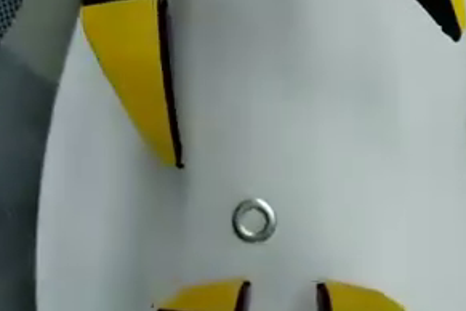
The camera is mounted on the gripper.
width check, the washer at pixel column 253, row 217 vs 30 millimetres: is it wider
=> no
